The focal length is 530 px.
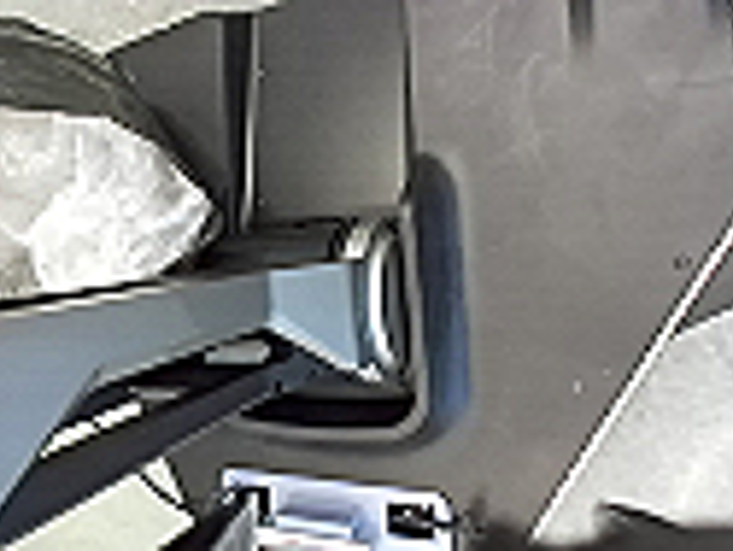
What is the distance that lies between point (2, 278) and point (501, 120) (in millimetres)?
350

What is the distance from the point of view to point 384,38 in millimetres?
485

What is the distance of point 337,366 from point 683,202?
0.828 ft

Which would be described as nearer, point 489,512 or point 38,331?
point 38,331

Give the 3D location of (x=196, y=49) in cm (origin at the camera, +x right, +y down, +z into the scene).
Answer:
(-17.3, -23.0, 53.3)

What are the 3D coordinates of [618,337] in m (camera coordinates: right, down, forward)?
(0.172, 0.042, 0.366)

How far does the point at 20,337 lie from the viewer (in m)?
0.158

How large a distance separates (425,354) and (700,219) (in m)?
0.202

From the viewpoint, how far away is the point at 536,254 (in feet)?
1.270

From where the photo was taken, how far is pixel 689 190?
356 mm

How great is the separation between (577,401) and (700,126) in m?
0.201

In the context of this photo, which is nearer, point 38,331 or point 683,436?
point 38,331

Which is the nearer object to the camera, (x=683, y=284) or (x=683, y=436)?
(x=683, y=284)

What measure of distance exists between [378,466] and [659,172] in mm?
300

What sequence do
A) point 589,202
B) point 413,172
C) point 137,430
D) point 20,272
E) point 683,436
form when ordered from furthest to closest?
1. point 683,436
2. point 413,172
3. point 589,202
4. point 20,272
5. point 137,430

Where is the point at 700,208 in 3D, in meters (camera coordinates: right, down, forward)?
(0.218, -0.044, 0.352)

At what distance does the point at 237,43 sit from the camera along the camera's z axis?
536mm

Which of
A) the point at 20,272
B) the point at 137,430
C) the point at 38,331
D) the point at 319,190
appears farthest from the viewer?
the point at 319,190

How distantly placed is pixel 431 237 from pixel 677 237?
165 millimetres

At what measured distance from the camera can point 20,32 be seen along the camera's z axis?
0.352 meters

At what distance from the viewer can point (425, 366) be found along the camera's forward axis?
1.266 ft

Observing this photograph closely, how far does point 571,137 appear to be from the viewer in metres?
0.385

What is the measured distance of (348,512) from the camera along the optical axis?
0.443m
